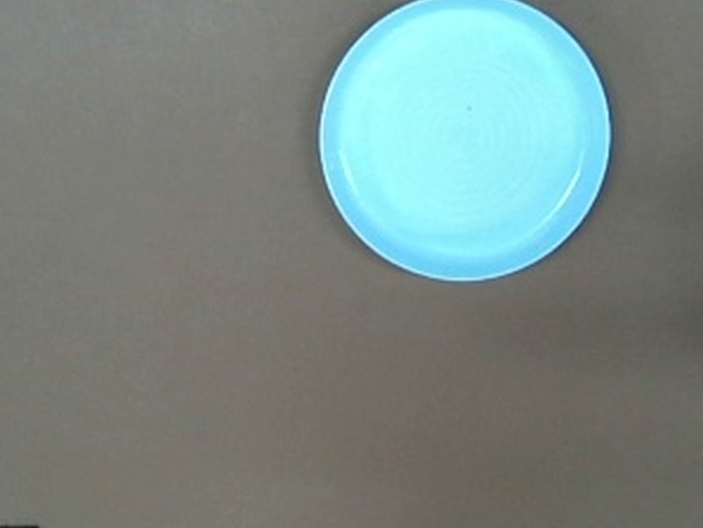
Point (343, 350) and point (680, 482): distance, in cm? About 25.5 centimeters apart.
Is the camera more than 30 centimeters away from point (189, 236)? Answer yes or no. Yes
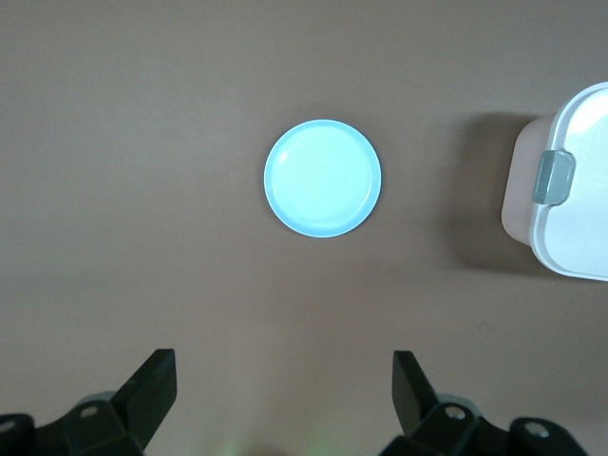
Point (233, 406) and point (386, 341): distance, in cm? About 30.4 centimeters apart.
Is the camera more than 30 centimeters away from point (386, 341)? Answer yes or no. Yes
